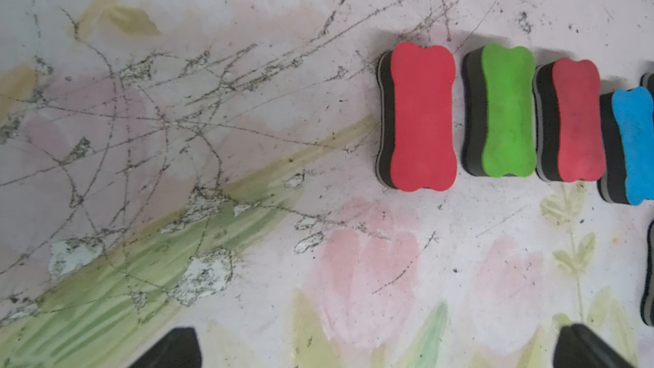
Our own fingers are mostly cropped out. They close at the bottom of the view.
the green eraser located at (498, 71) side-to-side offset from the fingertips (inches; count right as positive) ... 2.7
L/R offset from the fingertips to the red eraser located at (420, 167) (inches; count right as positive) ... 0.9
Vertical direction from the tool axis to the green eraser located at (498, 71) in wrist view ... up
